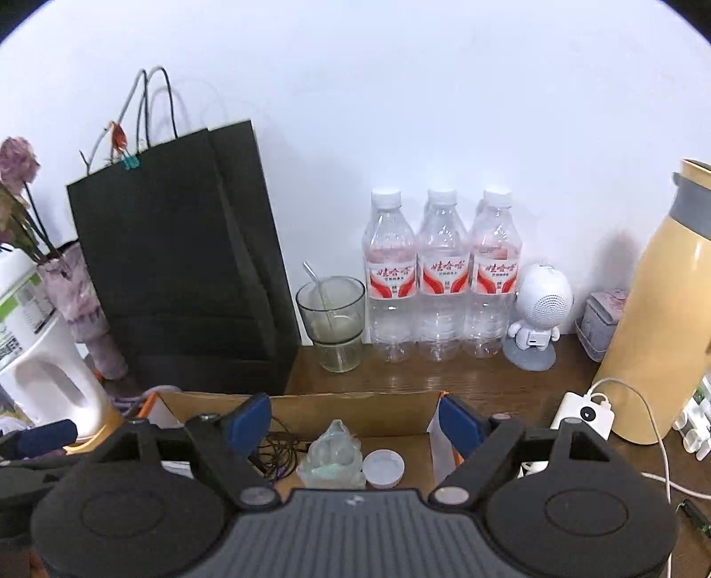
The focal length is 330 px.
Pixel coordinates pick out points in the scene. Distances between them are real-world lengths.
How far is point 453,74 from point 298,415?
1.360 ft

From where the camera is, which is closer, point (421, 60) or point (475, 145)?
point (421, 60)

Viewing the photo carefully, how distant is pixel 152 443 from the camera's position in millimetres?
70

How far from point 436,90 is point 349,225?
7.84 inches

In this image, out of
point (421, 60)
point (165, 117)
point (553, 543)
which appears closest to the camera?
point (553, 543)

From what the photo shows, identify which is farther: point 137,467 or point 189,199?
point 189,199

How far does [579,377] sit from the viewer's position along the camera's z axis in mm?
386

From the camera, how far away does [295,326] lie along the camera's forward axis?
0.471 metres

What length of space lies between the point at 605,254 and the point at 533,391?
9.28 inches

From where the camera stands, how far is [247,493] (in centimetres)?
5.6

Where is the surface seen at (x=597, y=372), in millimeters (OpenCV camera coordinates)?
(320, 68, 351)

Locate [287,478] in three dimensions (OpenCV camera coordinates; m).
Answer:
(-0.073, 0.165, 0.316)

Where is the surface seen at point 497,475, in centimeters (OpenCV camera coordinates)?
(3.3, 3.6, 6.6)

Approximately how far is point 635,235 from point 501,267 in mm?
262

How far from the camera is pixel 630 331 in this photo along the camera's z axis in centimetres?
27.3

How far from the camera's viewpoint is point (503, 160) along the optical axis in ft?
1.093

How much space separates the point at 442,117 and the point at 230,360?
1.265 ft

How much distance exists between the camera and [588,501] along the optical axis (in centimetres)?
4.6

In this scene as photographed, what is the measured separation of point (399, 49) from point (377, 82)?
4.9 cm

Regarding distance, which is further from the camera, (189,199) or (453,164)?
(453,164)

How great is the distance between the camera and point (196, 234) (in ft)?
0.982

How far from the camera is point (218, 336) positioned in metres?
0.372

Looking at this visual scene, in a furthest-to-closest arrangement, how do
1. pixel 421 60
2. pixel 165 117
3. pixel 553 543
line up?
pixel 165 117, pixel 421 60, pixel 553 543
